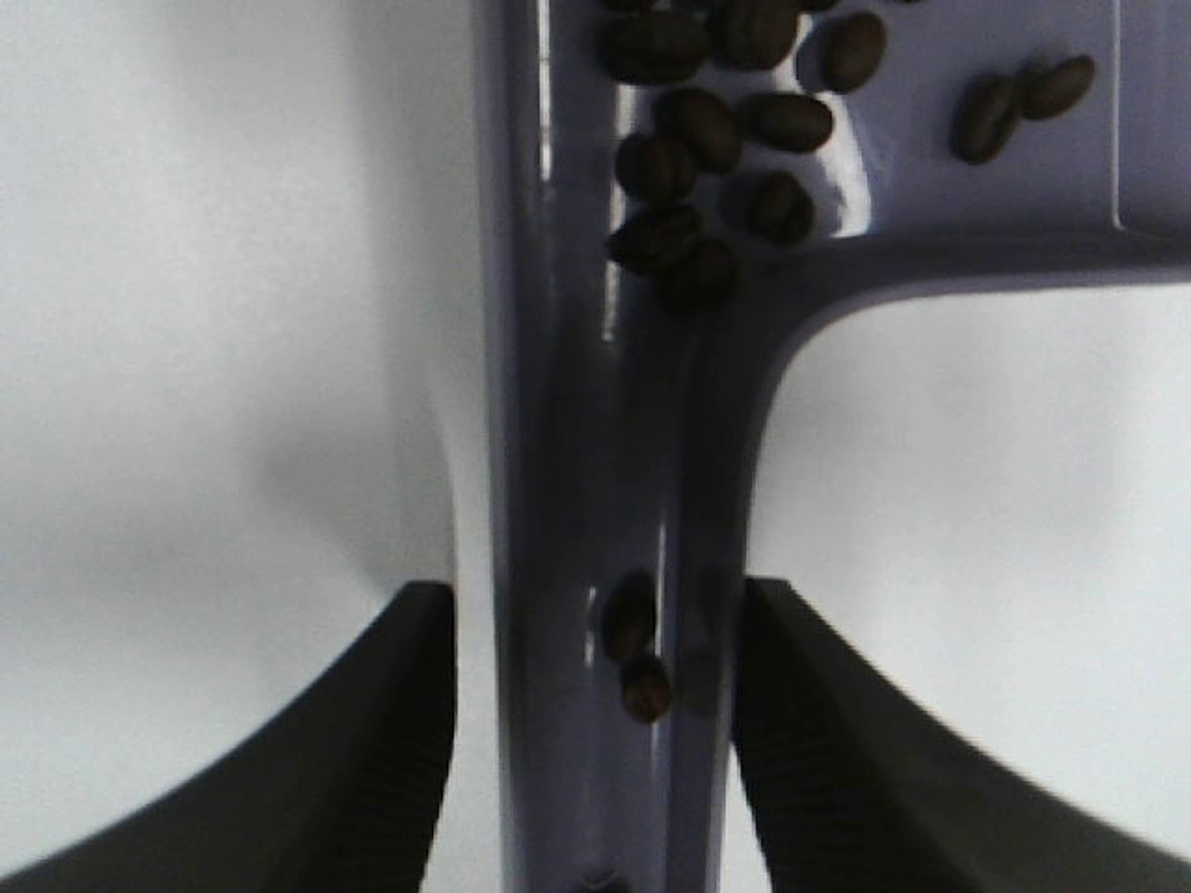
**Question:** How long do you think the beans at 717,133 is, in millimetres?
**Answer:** 12 mm

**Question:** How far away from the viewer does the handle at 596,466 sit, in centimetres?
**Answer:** 12.7 cm

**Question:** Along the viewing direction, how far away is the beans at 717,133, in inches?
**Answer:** 4.5 in

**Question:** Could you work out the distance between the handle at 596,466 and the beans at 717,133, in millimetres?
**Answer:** 47 mm

